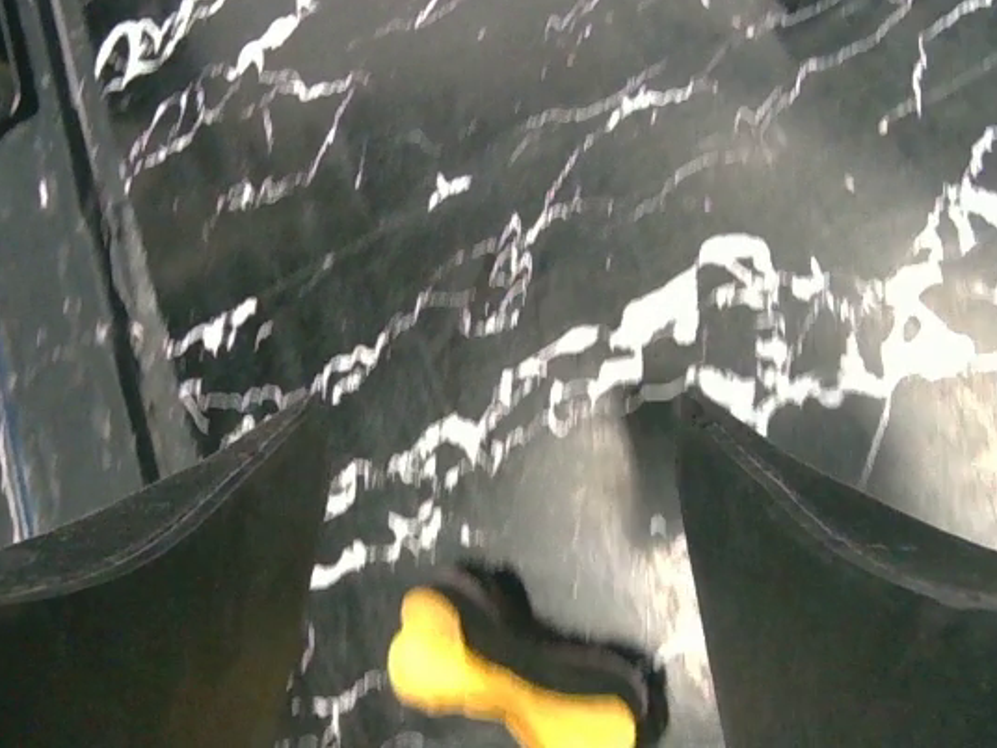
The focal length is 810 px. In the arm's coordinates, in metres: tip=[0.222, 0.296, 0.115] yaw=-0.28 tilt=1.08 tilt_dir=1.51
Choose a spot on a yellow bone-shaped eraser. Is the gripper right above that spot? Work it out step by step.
Yellow bone-shaped eraser: at (447, 681)
Going straight down, the gripper lands at: (611, 417)
Gap right in the image ≈ -0.045 m
Gap up in the image ≈ -0.073 m
Image right, in the arm's axes = (cos(yaw), sin(yaw)) = (cos(-0.28), sin(-0.28)) = (0.961, -0.276)
Image up, in the arm's axes = (-sin(yaw), cos(yaw)) = (0.276, 0.961)
Move = gap right · image right + gap up · image up = -0.045 · (0.961, -0.276) + (-0.073) · (0.276, 0.961) = (-0.063, -0.058) m
Target = tip + move = (0.222, 0.296) + (-0.063, -0.058) = (0.159, 0.238) m
Distance to move = √((-0.063)² + (-0.058)²) = 0.086 m
Lined up (within 0.02 m)? 0.086 ≥ 0.02, so no
